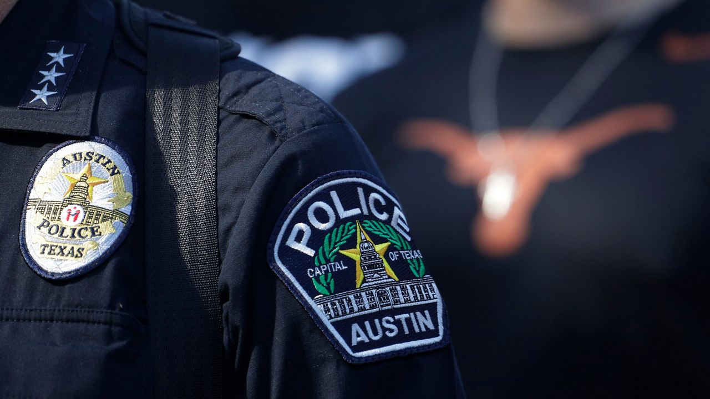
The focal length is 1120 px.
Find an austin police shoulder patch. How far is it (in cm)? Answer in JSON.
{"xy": [358, 268], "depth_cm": 64.5}
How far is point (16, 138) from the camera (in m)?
0.67
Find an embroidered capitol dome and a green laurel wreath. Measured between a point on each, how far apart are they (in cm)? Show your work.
Embroidered capitol dome: pixel (371, 262), depth ≈ 65.0 cm
Green laurel wreath: pixel (344, 237), depth ≈ 65.0 cm
Gap across the image ≈ 2.2 cm
Depth gap = 65.0 - 65.0 = 0.0 cm
Distance = √(gap across the image² + depth gap²) = √(2.2² + 0.0²) = 2.2 cm
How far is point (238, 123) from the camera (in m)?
0.67
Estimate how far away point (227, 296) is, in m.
0.63
